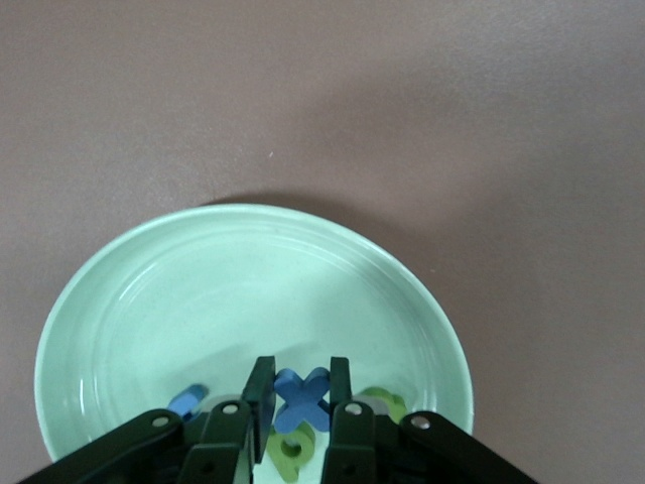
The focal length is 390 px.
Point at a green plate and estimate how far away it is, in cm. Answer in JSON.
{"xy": [205, 289], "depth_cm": 18.7}
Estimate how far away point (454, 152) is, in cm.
17.5
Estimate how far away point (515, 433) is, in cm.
20.7
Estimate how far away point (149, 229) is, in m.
0.158
